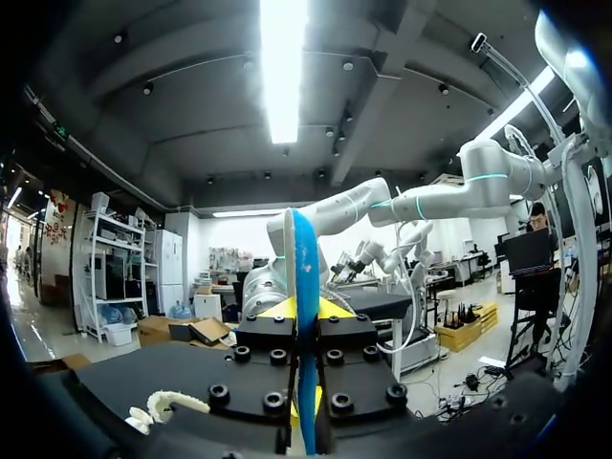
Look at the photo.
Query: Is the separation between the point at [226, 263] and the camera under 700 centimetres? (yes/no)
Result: yes
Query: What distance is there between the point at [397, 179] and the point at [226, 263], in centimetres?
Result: 493.0 centimetres
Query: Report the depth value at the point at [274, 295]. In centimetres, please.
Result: 31.5 centimetres
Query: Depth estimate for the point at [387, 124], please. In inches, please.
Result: 125.3 inches
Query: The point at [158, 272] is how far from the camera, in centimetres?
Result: 292.0 centimetres
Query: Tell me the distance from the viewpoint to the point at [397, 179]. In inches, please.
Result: 196.3 inches
